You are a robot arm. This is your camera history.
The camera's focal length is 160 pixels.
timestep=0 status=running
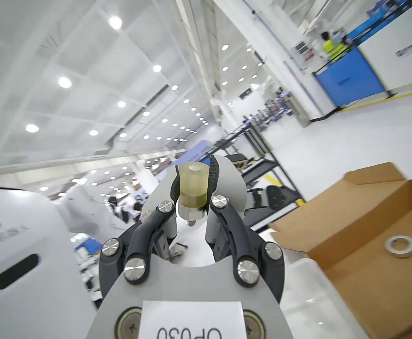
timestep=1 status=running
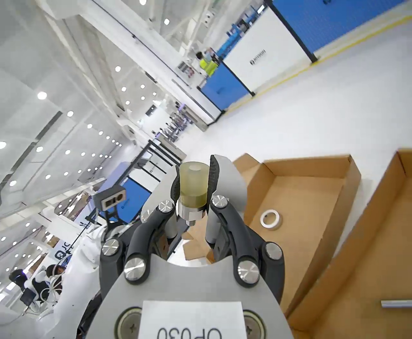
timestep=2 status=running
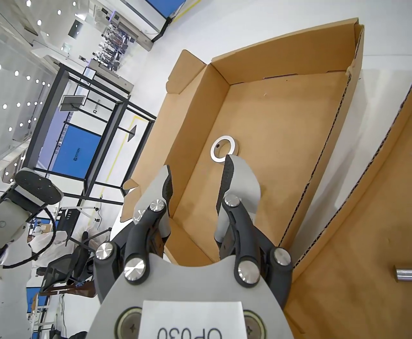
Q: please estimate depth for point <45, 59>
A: About 3.49 meters.
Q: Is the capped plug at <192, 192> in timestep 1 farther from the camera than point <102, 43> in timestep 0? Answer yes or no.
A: No.
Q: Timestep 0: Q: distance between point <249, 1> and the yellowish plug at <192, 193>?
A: About 3.73 meters.
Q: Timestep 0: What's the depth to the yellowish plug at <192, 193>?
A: About 0.12 meters.
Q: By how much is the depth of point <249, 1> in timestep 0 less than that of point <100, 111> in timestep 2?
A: 0.93 meters.
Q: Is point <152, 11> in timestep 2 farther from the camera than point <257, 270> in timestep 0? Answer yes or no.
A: Yes.
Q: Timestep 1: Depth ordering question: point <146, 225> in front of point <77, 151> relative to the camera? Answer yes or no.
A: Yes.
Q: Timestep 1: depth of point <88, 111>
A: About 4.60 meters.
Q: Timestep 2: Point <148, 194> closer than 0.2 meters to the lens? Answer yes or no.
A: Yes.
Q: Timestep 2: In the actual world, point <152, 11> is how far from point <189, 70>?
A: About 4.49 meters.
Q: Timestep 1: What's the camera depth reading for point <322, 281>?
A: About 0.19 meters.
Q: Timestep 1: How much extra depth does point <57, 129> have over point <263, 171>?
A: About 3.52 meters.
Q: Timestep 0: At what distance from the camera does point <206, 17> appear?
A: About 3.01 meters.
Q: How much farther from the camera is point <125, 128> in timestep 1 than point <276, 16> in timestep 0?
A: 2.96 meters.
